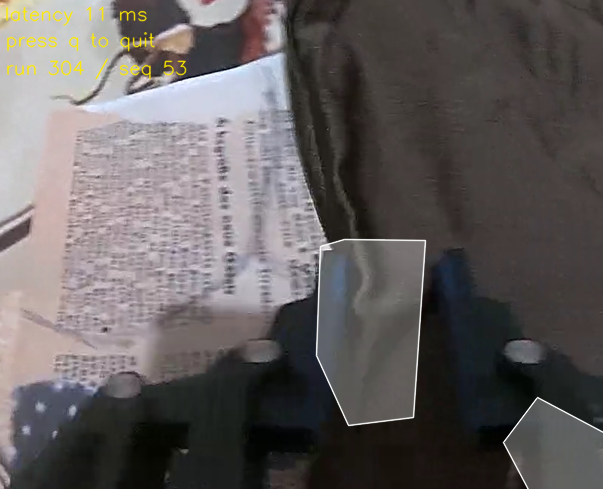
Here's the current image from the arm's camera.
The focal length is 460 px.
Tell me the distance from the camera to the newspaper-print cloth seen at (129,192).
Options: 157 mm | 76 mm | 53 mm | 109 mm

157 mm

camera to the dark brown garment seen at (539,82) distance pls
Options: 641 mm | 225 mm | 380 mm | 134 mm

134 mm

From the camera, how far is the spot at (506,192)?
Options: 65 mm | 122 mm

122 mm

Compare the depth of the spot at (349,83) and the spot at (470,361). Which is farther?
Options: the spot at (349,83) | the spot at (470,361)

the spot at (349,83)

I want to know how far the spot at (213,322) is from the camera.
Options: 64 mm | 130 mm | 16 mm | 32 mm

130 mm

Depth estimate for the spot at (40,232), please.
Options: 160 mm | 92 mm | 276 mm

160 mm

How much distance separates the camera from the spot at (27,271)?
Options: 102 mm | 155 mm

155 mm

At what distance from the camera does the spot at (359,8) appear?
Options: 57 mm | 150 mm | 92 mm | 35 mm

150 mm

